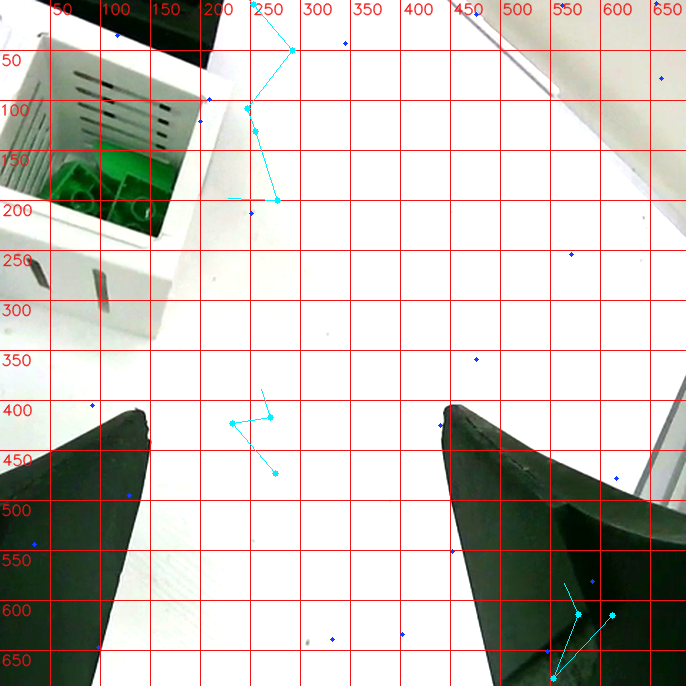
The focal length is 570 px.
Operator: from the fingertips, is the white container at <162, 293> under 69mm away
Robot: no
